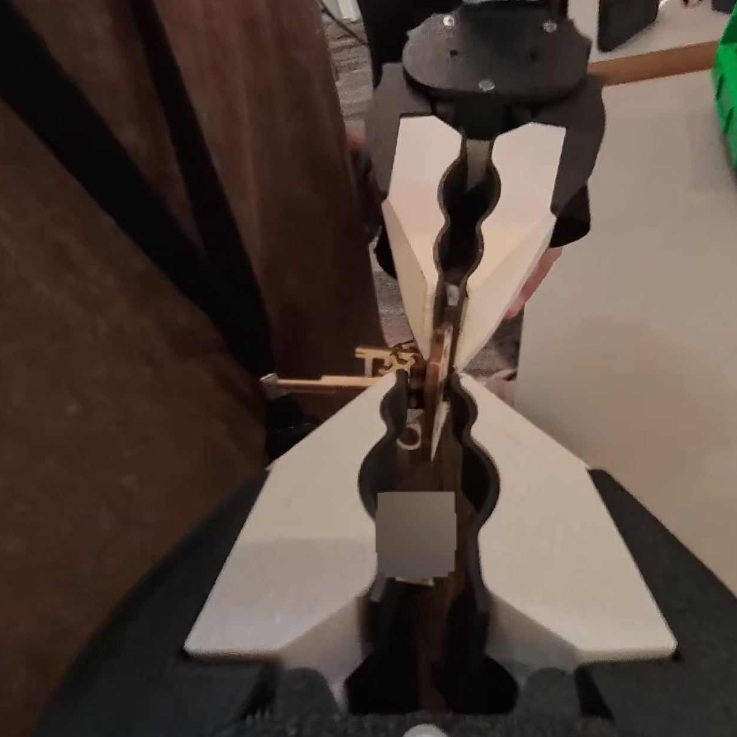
Prompt: Give me the direct distance from the surface at (361, 89) to the surface at (62, 66).
A. 219 cm
B. 340 cm
C. 526 cm
Response: B. 340 cm

Prompt: closest to cam between the surface at (681, 163) and the surface at (62, 66)?
A. the surface at (681, 163)
B. the surface at (62, 66)
Response: B. the surface at (62, 66)

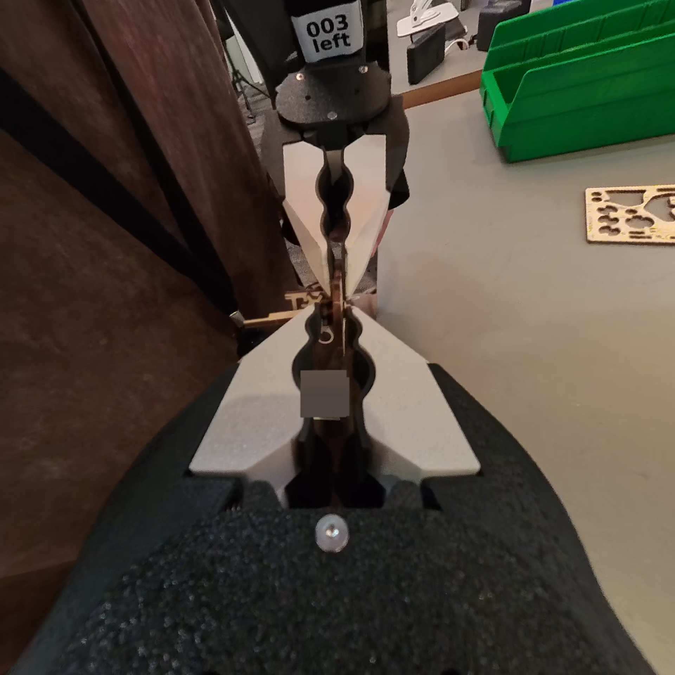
Prompt: Give me the direct distance from the surface at (231, 70) to the surface at (55, 589).
A. 484 cm
B. 223 cm
Response: A. 484 cm

Prompt: closest to cam between the surface at (508, 79) and the surface at (231, 70)?
A. the surface at (231, 70)
B. the surface at (508, 79)
Response: B. the surface at (508, 79)

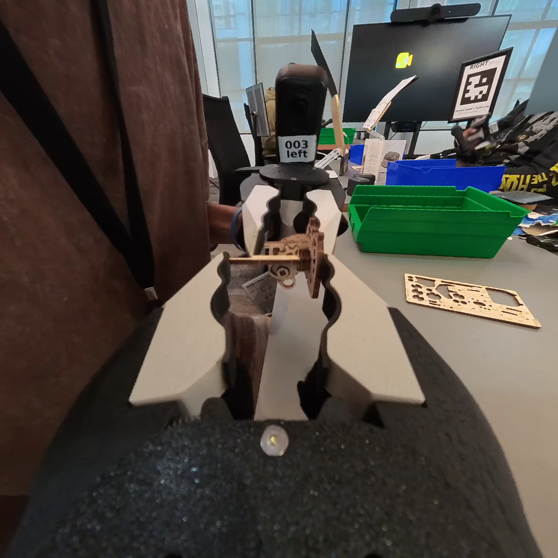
Prompt: Give me the direct distance from the surface at (211, 263) to the surface at (533, 148).
A. 190 cm
B. 132 cm
C. 91 cm
Response: B. 132 cm

Prompt: closest to cam between the surface at (533, 148) and the surface at (331, 200)?
A. the surface at (533, 148)
B. the surface at (331, 200)
Response: B. the surface at (331, 200)

